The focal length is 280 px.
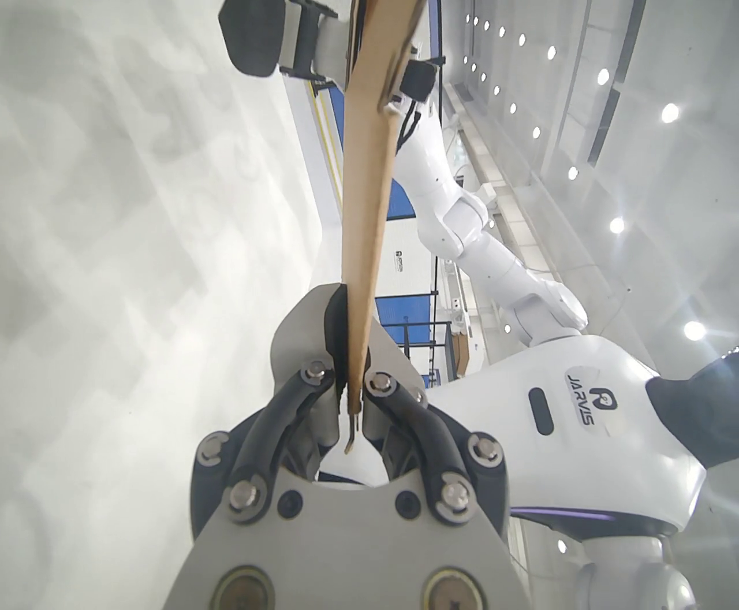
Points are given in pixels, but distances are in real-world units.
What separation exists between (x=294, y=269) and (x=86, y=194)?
1.238ft

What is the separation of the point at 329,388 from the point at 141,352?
20.7 cm

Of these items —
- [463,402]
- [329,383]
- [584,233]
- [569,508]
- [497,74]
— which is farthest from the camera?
[497,74]

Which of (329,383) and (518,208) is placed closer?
(329,383)

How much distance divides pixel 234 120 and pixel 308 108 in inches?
105.84

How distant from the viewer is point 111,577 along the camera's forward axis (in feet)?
0.551

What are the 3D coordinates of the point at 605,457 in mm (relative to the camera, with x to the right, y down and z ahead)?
(314, 183, 321)

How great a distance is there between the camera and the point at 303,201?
1.972ft

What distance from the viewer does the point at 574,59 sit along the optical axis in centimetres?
360.7

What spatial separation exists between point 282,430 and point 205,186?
0.313 metres

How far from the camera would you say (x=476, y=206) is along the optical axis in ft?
1.568

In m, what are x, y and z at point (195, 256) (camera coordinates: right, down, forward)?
(-0.162, -0.055, 0.280)

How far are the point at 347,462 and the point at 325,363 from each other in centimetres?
48.2

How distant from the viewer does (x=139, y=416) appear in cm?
21.0

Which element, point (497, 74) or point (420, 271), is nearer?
point (420, 271)

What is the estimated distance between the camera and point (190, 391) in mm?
265

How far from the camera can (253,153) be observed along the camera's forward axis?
397 mm

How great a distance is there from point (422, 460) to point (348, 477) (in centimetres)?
49.9

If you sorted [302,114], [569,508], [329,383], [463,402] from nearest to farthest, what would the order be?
[329,383], [569,508], [463,402], [302,114]

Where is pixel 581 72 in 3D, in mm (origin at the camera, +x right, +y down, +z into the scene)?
(3276, -3400, 3575)

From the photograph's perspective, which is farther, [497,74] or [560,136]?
[497,74]

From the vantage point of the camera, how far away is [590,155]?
378.3 centimetres

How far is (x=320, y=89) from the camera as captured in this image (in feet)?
8.393
